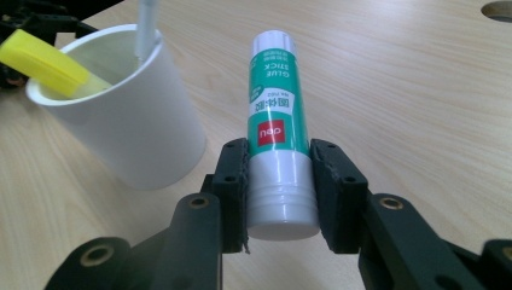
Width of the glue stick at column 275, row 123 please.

23 millimetres

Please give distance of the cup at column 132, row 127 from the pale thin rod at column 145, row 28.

59 millimetres

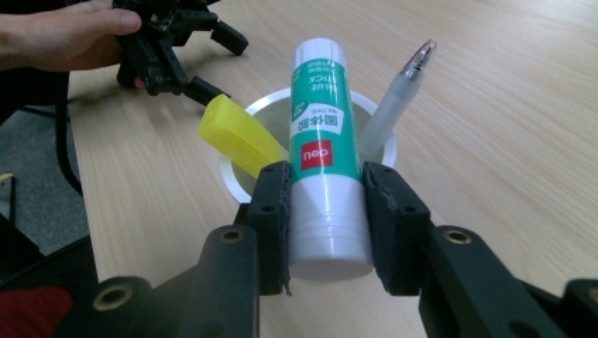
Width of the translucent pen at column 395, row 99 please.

10 millimetres

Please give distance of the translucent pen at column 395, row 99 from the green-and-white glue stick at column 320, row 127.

43 millimetres

